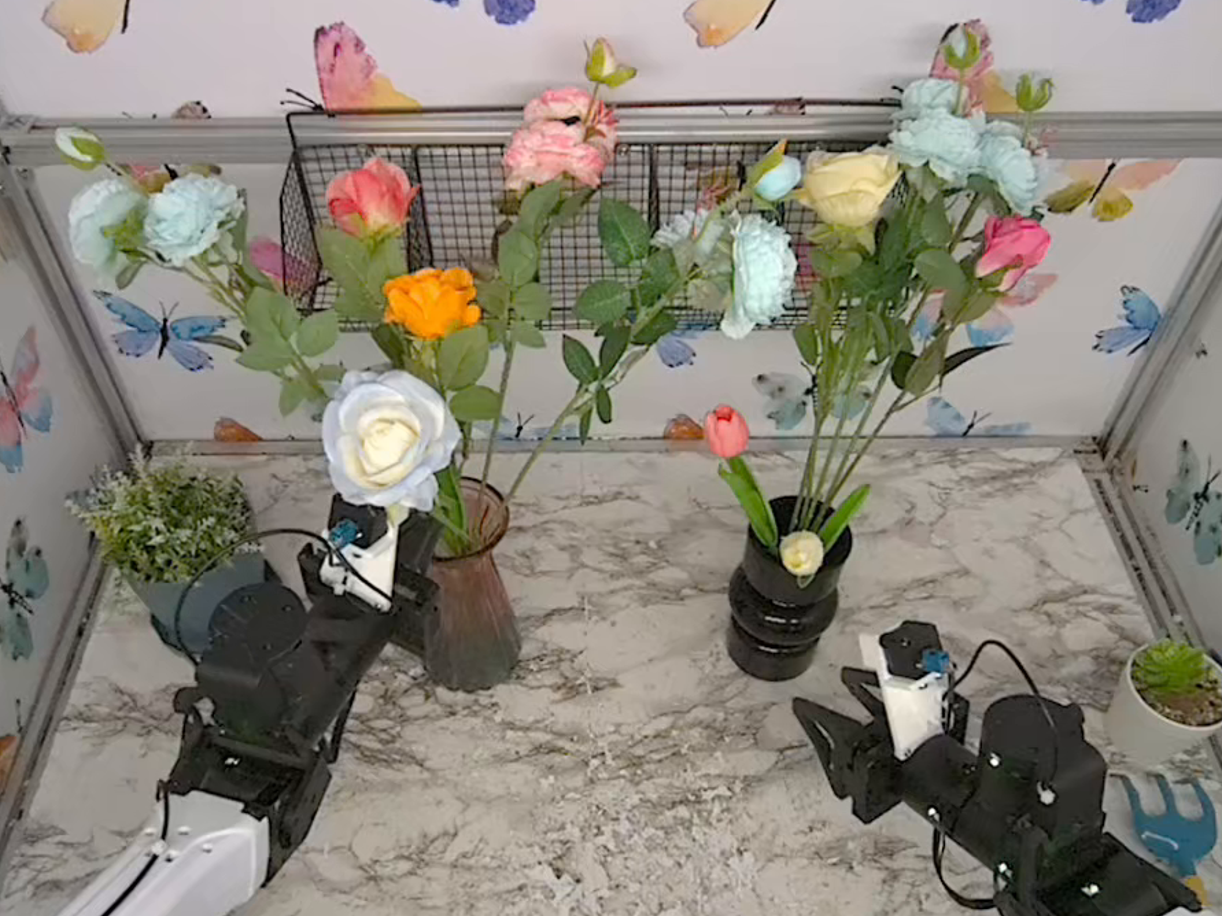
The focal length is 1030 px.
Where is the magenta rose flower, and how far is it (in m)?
(1014, 244), 0.782 m
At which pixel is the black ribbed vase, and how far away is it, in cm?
(787, 576), 78.8 cm
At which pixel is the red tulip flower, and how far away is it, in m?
(728, 432), 0.823 m
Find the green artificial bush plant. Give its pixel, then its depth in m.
(165, 523), 0.934 m
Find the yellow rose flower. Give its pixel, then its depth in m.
(845, 188), 0.785 m
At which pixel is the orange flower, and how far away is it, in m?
(432, 302), 0.814 m
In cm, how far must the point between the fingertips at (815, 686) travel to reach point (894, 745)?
10.7
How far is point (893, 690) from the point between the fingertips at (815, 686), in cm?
11.3
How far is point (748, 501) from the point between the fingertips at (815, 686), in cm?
17.7
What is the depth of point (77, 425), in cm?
114.9
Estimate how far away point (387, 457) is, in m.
0.60
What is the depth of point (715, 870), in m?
0.91
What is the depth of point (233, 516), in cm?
100.0
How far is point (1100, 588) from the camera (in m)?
1.10
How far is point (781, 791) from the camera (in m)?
0.95
